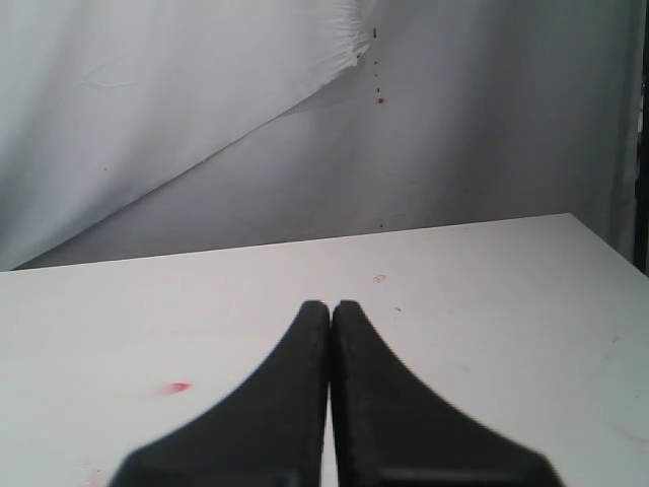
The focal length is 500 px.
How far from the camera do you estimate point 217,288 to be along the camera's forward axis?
607 millimetres

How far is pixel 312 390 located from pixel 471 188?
1.016 m

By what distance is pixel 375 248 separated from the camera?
67.3 centimetres

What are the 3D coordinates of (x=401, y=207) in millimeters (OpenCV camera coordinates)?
(163, -36, 1053)

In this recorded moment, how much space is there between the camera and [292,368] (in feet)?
0.274

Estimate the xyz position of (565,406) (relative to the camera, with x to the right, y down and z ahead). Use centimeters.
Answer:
(18.7, 14.1, 39.0)

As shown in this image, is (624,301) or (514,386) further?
(624,301)

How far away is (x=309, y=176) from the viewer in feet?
3.230

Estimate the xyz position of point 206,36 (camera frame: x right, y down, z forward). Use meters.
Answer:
(-0.198, -0.318, 0.849)

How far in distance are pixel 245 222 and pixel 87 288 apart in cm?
38.9

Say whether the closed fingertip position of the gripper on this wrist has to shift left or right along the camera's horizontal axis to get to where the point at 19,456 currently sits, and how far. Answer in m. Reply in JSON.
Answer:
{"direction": "left", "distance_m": 0.235}

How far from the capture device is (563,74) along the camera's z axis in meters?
0.941

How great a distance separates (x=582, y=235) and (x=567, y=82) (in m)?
0.421

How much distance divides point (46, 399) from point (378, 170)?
72.3cm

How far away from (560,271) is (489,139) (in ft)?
1.581

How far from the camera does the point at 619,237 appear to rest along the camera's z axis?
1041 mm

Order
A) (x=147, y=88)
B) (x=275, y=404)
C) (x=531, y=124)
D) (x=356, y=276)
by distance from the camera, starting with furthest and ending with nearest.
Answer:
(x=531, y=124) > (x=147, y=88) > (x=356, y=276) > (x=275, y=404)

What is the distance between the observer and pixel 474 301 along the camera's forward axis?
535mm

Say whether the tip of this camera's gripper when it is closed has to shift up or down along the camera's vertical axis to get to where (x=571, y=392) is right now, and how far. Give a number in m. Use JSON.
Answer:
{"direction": "down", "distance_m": 0.100}

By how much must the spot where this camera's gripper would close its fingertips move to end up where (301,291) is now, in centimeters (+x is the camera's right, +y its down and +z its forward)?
(-2.7, 4.5, 46.2)

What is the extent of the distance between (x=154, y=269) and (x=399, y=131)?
55.4 cm

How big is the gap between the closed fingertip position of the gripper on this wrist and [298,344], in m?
0.030

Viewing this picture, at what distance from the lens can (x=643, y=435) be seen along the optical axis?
35.9cm

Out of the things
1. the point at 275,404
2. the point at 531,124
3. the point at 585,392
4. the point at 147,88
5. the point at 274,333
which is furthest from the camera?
the point at 531,124

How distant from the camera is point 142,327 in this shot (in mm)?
542

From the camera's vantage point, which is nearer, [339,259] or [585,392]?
[585,392]

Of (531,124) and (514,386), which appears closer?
(514,386)
